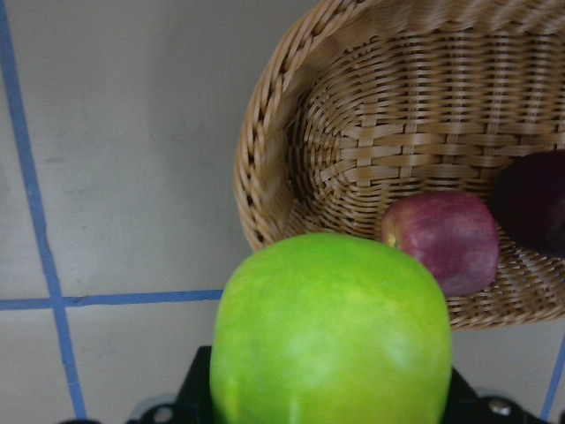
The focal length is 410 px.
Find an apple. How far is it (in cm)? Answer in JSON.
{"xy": [332, 333], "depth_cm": 10.9}
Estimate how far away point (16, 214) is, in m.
0.310
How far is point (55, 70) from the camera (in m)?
0.278
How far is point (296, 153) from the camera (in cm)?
30.7
